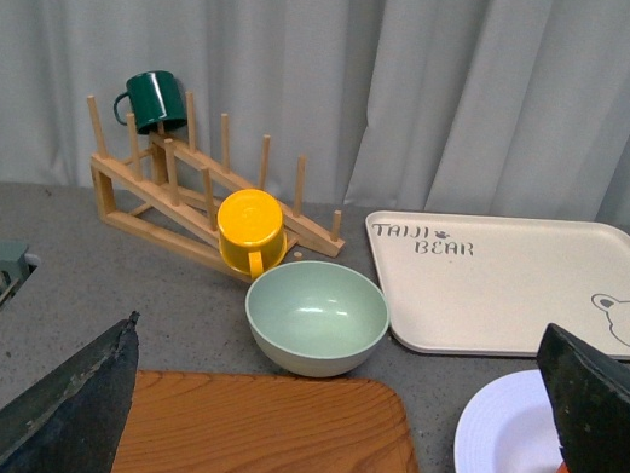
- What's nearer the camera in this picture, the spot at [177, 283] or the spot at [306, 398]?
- the spot at [306, 398]
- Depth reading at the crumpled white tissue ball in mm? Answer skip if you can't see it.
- skip
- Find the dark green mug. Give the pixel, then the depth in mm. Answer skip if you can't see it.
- [154, 98], 634mm
